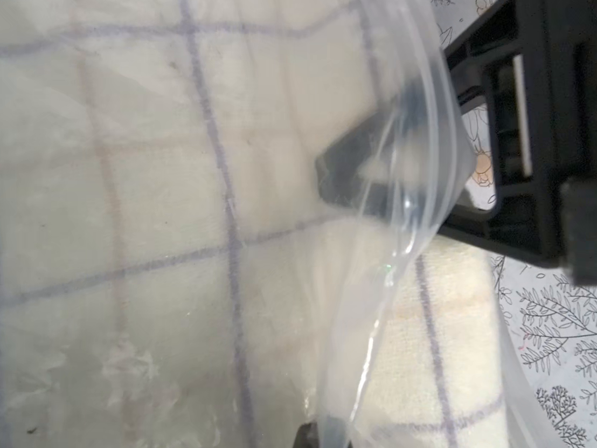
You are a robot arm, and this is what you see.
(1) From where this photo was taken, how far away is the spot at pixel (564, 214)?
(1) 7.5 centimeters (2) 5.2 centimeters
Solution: (1)
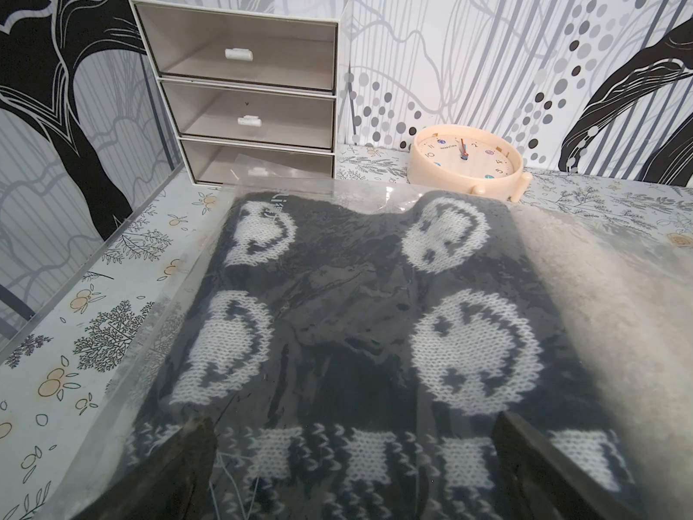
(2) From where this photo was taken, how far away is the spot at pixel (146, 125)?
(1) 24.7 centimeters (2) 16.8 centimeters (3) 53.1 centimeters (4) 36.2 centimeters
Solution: (4)
